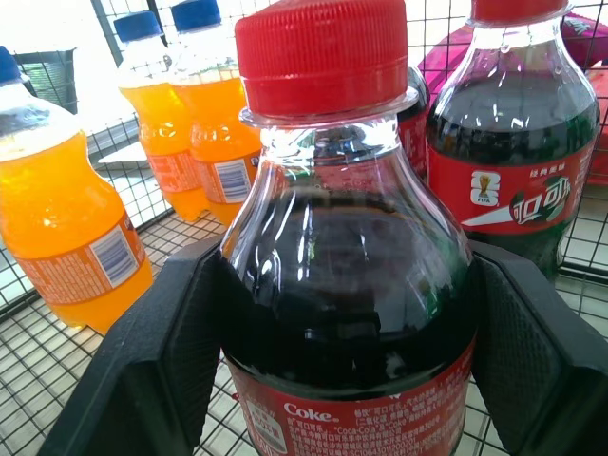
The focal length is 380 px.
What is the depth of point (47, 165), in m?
0.191
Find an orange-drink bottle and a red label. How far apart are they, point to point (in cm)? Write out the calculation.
Orange-drink bottle: at (165, 123), depth ≈ 29.4 cm
Red label: at (419, 422), depth ≈ 7.1 cm
Difference in the image plane ≈ 17.4 cm
Depth difference = 29.4 − 7.1 = 22.3 cm
Total distance = √(difference in the image plane² + depth difference²) = √(17.4² + 22.3²) = 28.3 cm
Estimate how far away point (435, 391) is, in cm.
7.0
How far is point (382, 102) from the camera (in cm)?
6.5
